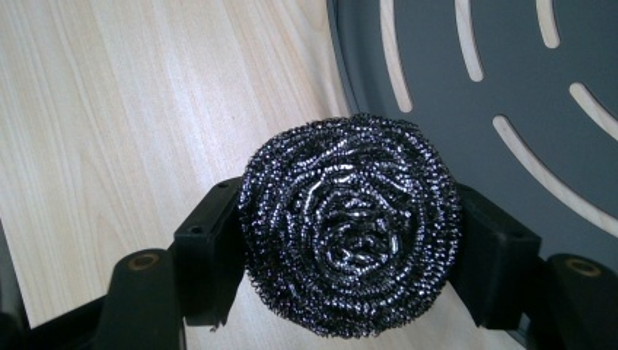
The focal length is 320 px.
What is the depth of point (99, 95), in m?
0.202
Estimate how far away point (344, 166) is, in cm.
6.2
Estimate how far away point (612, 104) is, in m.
0.159
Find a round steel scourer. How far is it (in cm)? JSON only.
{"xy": [350, 210], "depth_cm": 6.1}
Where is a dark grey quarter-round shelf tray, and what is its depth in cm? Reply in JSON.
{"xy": [531, 70], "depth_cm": 16.5}
